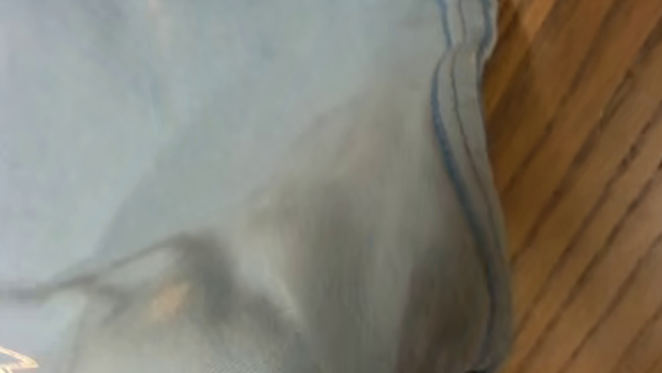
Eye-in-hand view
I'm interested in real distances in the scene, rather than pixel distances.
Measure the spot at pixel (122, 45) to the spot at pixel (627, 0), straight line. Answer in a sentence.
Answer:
The vector from the spot at pixel (122, 45) to the spot at pixel (627, 0) has a length of 13.3 centimeters.
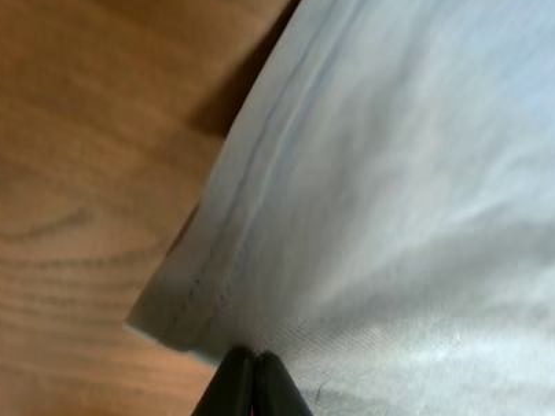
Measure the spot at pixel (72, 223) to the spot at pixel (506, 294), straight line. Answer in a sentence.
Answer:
The vector from the spot at pixel (72, 223) to the spot at pixel (506, 294) has a length of 17.3 centimeters.
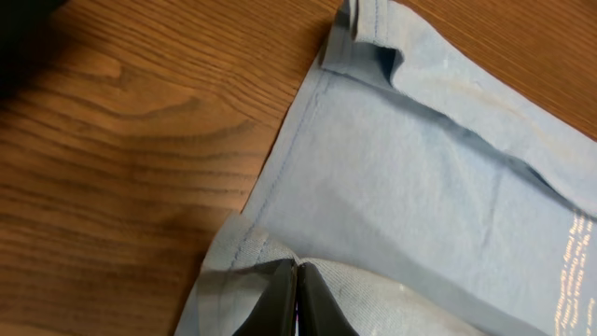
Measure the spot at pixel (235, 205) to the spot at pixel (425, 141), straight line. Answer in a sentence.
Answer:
The vector from the spot at pixel (235, 205) to the spot at pixel (425, 141) has a length of 13.2 centimeters.
